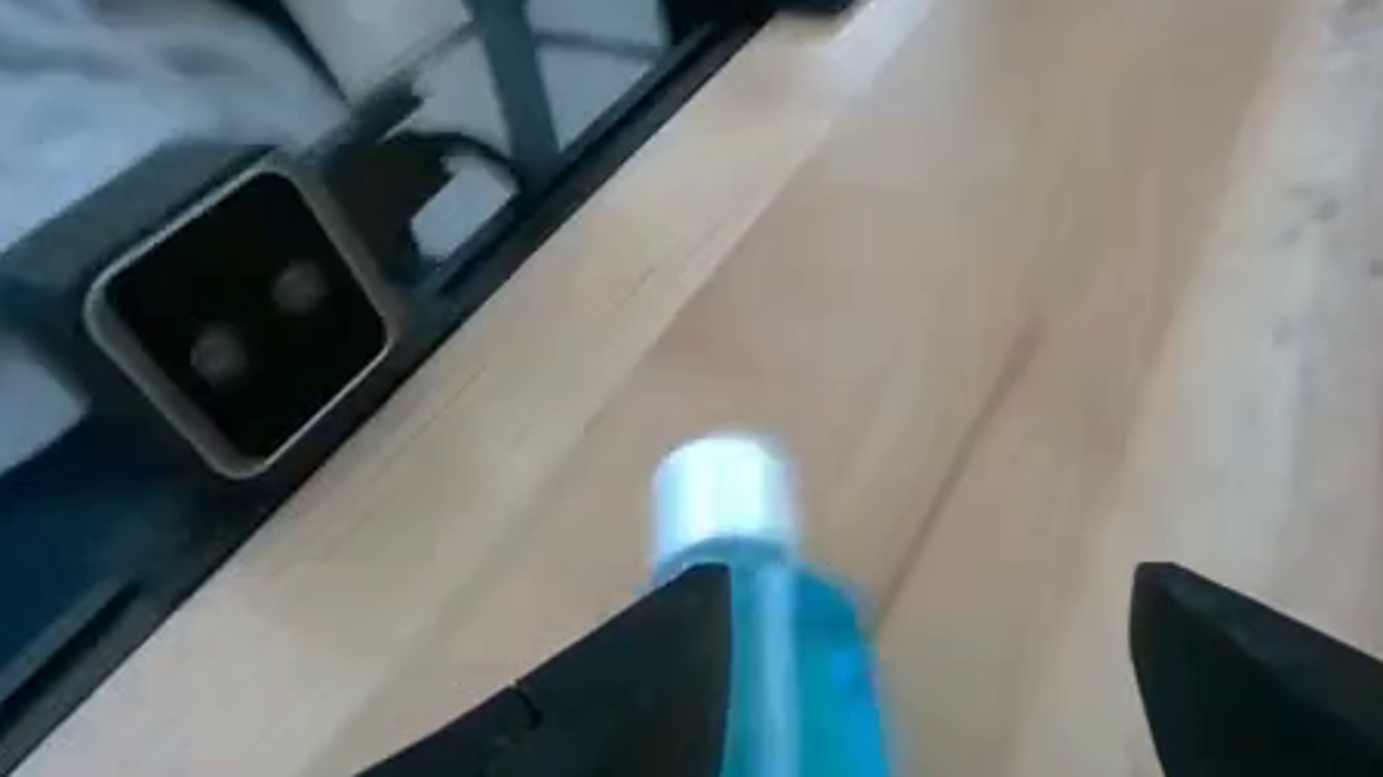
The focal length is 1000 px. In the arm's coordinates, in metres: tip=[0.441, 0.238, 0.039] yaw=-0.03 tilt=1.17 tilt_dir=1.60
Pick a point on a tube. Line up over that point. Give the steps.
Tube: pixel (782, 766)
Where the gripper would land: (948, 764)
Offset right in the picture ≈ -0.020 m
Offset up in the picture ≈ -0.007 m
Picture right, in the arm's axes = (cos(yaw), sin(yaw)) = (cos(-0.03), sin(-0.03)) = (1.000, -0.030)
Picture up, in the arm's axes = (-sin(yaw), cos(yaw)) = (0.030, 1.000)
Move = offset right · picture right + offset up · picture up = -0.020 · (1.000, -0.030) + (-0.007) · (0.030, 1.000) = (-0.020, -0.006) m
Target = tip + move = (0.441, 0.238) + (-0.020, -0.006) = (0.421, 0.232) m
Length of the move = √((-0.020)² + (-0.006)²) = 0.021 m
Lined up already (within 0.02 m)? 0.021 ≥ 0.02, so no
